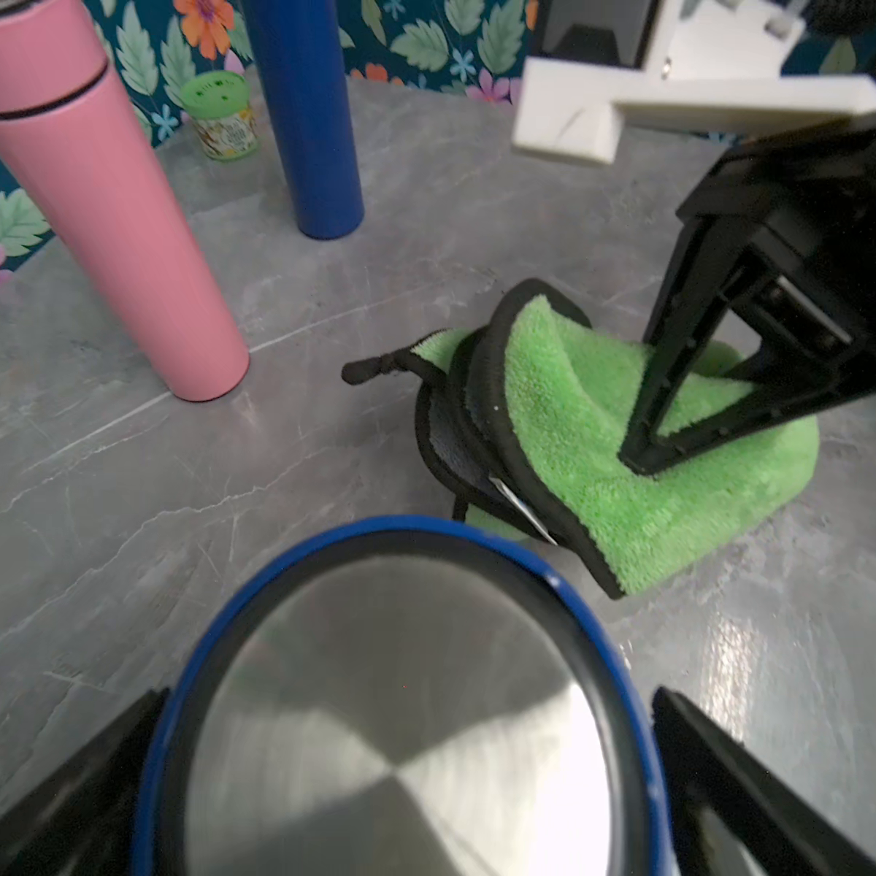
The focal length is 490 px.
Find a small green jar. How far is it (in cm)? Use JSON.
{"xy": [217, 93], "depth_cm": 51.2}
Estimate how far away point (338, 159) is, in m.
0.405
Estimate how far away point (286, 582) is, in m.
0.082
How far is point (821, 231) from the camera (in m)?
0.126
